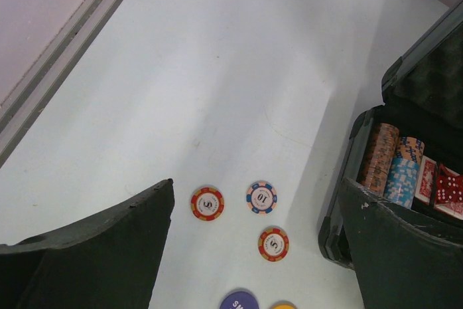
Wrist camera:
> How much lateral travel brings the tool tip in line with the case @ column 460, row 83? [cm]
right: 25.3 cm
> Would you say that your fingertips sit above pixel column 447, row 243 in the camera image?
yes
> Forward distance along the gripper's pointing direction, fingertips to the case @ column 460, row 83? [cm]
around 20.8 cm
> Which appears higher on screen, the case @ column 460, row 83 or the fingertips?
the case @ column 460, row 83
